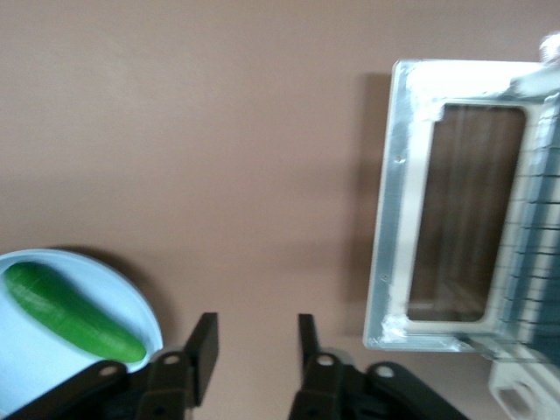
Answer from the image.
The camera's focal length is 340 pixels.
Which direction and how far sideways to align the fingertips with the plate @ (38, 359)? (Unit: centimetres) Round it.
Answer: Left by 28 centimetres
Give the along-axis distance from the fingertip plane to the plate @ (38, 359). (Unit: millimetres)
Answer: 213 millimetres
